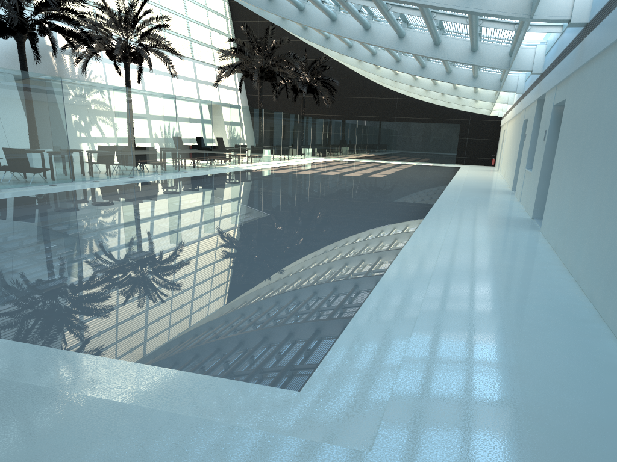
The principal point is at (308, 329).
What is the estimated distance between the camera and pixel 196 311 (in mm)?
4715

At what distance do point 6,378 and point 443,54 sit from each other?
45.7ft

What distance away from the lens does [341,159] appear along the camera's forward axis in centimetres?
3750

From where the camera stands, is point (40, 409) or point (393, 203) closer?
point (40, 409)

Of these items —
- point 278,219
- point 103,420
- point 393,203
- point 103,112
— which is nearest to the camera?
point 103,420

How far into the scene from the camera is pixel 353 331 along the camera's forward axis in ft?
14.4

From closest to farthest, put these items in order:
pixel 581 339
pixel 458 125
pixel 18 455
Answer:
pixel 18 455 → pixel 581 339 → pixel 458 125

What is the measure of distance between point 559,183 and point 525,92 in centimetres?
1206

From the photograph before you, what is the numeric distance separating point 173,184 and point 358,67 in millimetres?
14689

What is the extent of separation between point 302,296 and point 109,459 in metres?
3.08

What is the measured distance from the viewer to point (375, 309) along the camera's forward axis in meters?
4.97

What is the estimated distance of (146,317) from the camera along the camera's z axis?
4508 millimetres

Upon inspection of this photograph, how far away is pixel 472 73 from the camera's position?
1896 cm

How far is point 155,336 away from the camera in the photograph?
411 cm

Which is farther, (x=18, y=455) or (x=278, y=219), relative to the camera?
(x=278, y=219)

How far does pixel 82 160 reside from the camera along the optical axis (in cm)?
1473

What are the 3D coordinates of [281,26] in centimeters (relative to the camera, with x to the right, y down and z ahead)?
(-106, -1172, 2032)

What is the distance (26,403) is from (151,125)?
16709 millimetres

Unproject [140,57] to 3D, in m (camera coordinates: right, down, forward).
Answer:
(-7.14, -11.56, 22.35)

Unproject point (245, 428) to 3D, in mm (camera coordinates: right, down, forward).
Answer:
(-336, 534, 2803)

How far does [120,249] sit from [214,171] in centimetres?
1526

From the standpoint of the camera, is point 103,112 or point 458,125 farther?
point 458,125

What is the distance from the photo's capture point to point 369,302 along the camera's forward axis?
5.20 m
